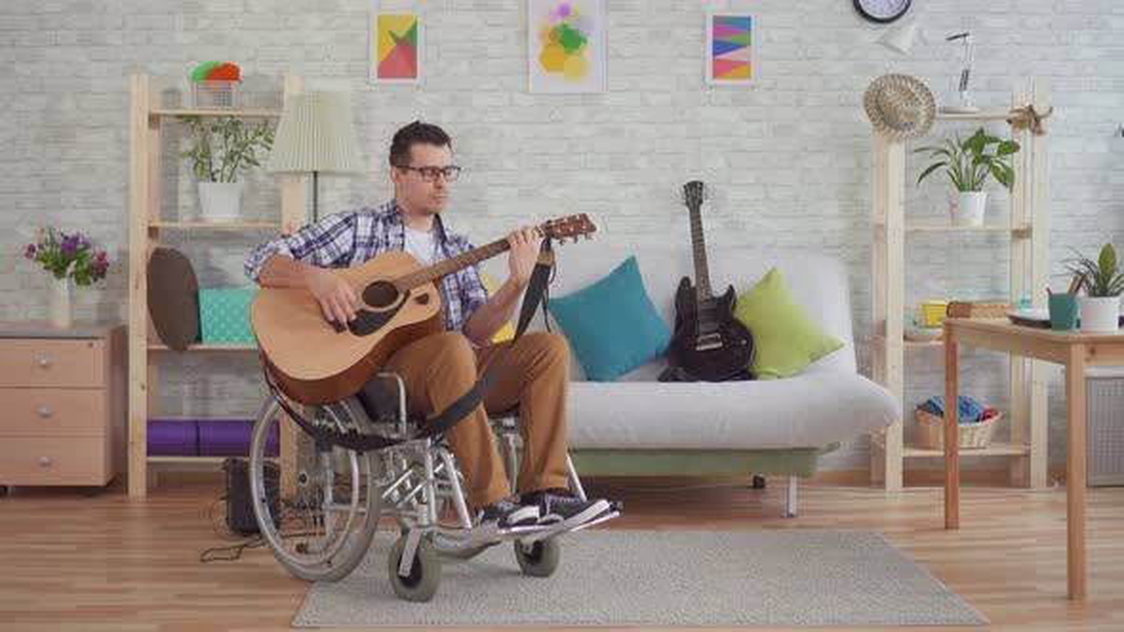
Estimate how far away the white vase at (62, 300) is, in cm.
483.6
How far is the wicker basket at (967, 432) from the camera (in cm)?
492.6
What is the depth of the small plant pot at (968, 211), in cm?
489.8
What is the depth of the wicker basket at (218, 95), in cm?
479.3
